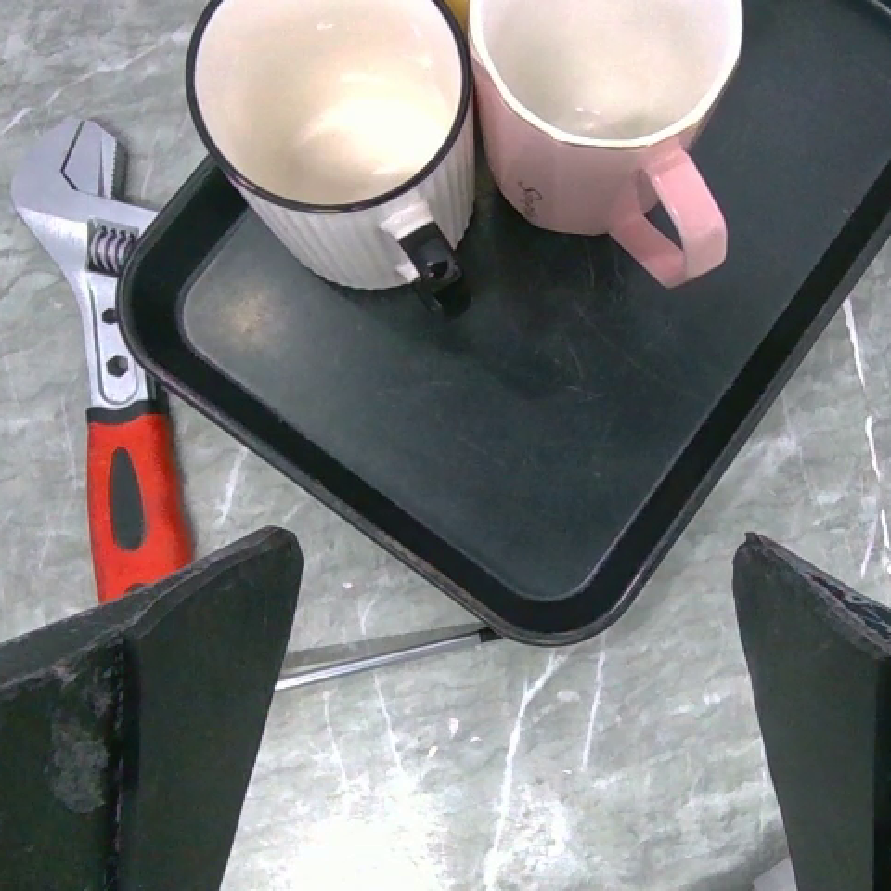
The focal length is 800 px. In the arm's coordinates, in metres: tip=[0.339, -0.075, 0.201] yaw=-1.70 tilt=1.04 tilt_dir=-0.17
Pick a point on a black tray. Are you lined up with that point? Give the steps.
Black tray: at (516, 435)
Where the gripper would land if it went straight down: (502, 558)
Error right in the picture ≈ 0.005 m
Error up in the picture ≈ 0.052 m
Picture right, in the arm's axes = (cos(yaw), sin(yaw)) = (cos(-1.70), sin(-1.70)) = (-0.129, -0.992)
Picture up, in the arm's axes = (-sin(yaw), cos(yaw)) = (0.992, -0.129)
Move = error right · picture right + error up · picture up = 0.005 · (-0.129, -0.992) + 0.052 · (0.992, -0.129) = (0.051, -0.012) m
Goal = tip + move = (0.339, -0.075) + (0.051, -0.012) = (0.390, -0.087) m
Length of the move = √(0.051² + (-0.012)²) = 0.052 m
Lined up (within 0.02 m)? 0.052 ≥ 0.02, so no
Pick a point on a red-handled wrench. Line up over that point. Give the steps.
Red-handled wrench: at (86, 227)
Where the gripper would land if it went straight down: (502, 558)
Error right in the picture ≈ -0.172 m
Error up in the picture ≈ 0.131 m
Picture right, in the arm's axes = (cos(yaw), sin(yaw)) = (cos(-1.70), sin(-1.70)) = (-0.129, -0.992)
Picture up, in the arm's axes = (-sin(yaw), cos(yaw)) = (0.992, -0.129)
Move = error right · picture right + error up · picture up = -0.172 · (-0.129, -0.992) + 0.131 · (0.992, -0.129) = (0.152, 0.154) m
Goal = tip + move = (0.339, -0.075) + (0.152, 0.154) = (0.491, 0.079) m
Length of the move = √(0.152² + 0.154²) = 0.216 m
Lined up before the move (within 0.02 m)? 0.216 ≥ 0.02, so no
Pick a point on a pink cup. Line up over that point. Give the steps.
Pink cup: at (604, 73)
Where the gripper would land if it went straight down: (502, 558)
Error right in the picture ≈ 0.030 m
Error up in the picture ≈ 0.163 m
Picture right, in the arm's axes = (cos(yaw), sin(yaw)) = (cos(-1.70), sin(-1.70)) = (-0.129, -0.992)
Picture up, in the arm's axes = (-sin(yaw), cos(yaw)) = (0.992, -0.129)
Move = error right · picture right + error up · picture up = 0.030 · (-0.129, -0.992) + 0.163 · (0.992, -0.129) = (0.158, -0.051) m
Goal = tip + move = (0.339, -0.075) + (0.158, -0.051) = (0.497, -0.126) m
Length of the move = √(0.158² + (-0.051)²) = 0.166 m
Lined up before the move (within 0.02 m)? 0.166 ≥ 0.02, so no
